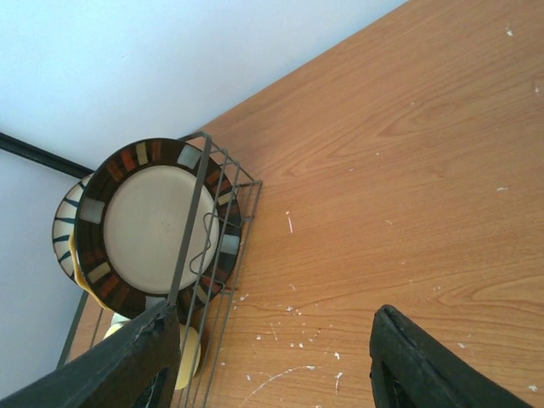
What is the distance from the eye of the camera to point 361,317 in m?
0.33

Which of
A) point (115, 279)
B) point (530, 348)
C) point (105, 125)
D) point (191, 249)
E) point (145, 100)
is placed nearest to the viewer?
point (530, 348)

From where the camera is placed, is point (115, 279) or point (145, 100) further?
point (145, 100)

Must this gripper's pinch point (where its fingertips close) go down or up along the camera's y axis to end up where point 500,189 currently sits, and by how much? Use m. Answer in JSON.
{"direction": "up", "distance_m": 0.043}

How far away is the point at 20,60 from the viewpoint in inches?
22.52

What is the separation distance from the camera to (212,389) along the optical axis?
1.392ft

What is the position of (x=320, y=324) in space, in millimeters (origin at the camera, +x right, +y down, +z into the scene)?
(53, 131, 356)

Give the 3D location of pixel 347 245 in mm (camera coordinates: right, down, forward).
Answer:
(84, 48, 370)

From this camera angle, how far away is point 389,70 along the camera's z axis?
16.44 inches

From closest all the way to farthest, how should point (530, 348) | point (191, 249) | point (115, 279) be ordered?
point (530, 348), point (115, 279), point (191, 249)

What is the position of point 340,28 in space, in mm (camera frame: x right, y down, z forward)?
(101, -257, 487)

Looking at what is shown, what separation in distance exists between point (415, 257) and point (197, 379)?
32.8 cm

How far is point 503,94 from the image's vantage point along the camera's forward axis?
1.028 ft

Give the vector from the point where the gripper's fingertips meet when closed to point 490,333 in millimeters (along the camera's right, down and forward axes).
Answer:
(169, 70, 161)

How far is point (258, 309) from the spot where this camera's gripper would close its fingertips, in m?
0.34

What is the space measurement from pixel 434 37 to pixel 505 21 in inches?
2.76

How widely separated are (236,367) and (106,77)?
534mm

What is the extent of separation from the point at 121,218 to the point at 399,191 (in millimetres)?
308

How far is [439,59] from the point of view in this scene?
0.37m

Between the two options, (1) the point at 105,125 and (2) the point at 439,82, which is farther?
(1) the point at 105,125

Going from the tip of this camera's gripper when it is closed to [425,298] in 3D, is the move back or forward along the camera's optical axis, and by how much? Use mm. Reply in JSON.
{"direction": "forward", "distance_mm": 201}

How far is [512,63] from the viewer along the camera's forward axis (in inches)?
12.54

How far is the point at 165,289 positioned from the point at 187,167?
154 mm

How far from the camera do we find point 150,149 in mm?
391

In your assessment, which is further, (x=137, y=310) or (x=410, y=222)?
(x=137, y=310)

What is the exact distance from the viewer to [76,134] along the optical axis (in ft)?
2.51

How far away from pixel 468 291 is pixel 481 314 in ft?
0.07
